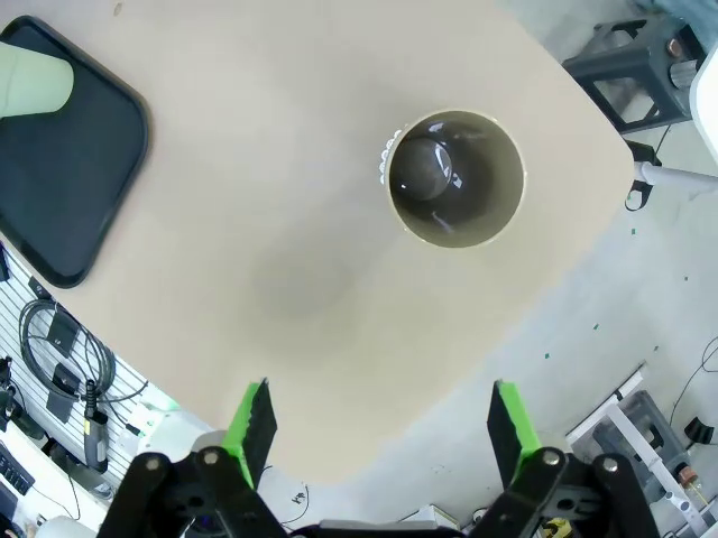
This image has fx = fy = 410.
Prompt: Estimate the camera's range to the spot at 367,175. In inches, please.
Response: 15.1 inches.

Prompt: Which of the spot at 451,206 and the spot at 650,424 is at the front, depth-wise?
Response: The spot at 451,206.

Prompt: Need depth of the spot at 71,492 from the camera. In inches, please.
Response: 26.7 inches.

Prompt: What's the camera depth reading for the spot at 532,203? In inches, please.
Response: 15.3 inches.

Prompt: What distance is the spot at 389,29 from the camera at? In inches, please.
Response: 13.2 inches.

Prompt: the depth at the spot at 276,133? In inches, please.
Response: 14.6 inches.

